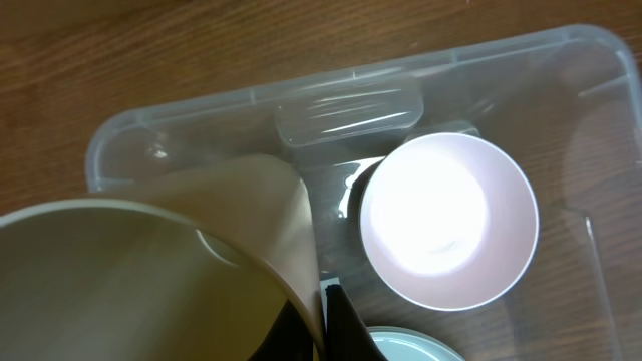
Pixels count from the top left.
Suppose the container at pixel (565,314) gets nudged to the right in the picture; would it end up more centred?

no

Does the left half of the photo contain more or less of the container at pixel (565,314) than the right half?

less

